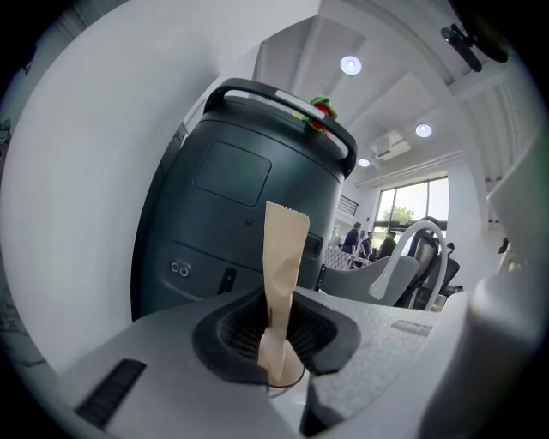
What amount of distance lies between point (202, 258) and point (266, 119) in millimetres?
384

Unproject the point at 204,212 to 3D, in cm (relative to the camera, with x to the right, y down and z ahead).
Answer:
(-15.5, -1.8, 26.9)

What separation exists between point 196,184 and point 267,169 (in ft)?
0.549

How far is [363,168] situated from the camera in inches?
228.51

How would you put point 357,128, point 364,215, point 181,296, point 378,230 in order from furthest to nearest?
point 364,215
point 378,230
point 357,128
point 181,296

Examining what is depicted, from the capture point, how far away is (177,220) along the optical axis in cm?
25.8

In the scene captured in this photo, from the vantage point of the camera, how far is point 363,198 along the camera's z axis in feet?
19.103

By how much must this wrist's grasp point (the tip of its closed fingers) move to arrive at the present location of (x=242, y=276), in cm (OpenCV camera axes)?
(-8.3, 7.9, 17.7)

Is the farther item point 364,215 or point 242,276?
point 364,215

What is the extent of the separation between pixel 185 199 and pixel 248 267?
216 mm

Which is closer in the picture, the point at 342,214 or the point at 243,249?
the point at 243,249

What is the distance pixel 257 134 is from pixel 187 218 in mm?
264

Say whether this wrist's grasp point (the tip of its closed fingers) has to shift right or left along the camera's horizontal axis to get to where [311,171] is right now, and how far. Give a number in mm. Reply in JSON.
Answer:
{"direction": "right", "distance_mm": 93}

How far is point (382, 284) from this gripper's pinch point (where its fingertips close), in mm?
197

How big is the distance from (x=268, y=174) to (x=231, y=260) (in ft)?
0.712

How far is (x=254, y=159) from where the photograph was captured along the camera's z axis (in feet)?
0.943

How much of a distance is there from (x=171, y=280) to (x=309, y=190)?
1.360ft

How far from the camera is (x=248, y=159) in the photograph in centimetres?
28.5

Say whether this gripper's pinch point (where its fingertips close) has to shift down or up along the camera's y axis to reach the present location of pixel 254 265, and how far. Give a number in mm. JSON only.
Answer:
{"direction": "down", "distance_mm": 52}

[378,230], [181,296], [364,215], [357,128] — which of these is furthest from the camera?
[364,215]

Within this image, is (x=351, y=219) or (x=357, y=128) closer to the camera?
(x=357, y=128)

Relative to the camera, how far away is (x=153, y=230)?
24.8 cm

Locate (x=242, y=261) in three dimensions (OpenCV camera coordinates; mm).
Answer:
(-73, 94, 286)

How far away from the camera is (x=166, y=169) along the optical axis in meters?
0.274

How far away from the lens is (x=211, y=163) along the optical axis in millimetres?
270

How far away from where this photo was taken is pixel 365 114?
10.530ft

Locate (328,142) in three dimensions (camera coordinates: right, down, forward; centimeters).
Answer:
(16.9, -24.0, 34.7)
